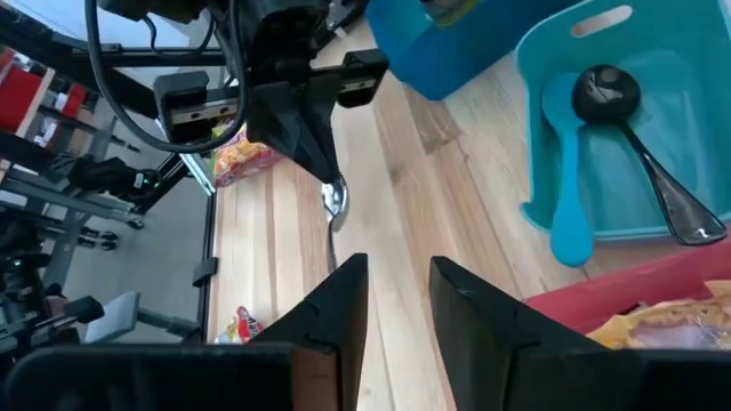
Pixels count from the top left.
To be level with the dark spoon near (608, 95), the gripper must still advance 16 cm.
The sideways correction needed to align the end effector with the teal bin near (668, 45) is 18 cm to the right.
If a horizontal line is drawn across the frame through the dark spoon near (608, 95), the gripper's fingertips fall below it.
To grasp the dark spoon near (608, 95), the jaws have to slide right.
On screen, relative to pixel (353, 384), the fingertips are higher.
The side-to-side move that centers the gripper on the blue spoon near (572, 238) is 9 cm to the right.
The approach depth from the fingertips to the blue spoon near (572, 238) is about 6 cm.
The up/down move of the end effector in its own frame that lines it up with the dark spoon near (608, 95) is 4 cm up.
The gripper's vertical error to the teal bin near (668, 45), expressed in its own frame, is 7 cm up.
